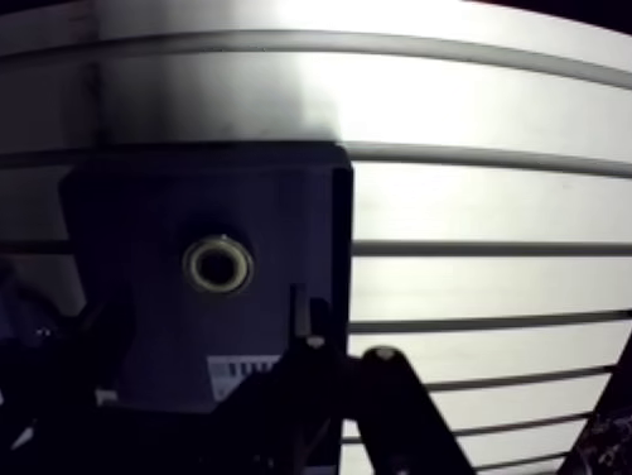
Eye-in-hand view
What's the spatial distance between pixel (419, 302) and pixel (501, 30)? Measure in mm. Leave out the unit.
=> 147
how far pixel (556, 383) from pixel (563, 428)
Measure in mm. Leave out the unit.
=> 62
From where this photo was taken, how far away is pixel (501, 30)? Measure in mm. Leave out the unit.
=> 195
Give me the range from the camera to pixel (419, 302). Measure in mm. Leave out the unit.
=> 259
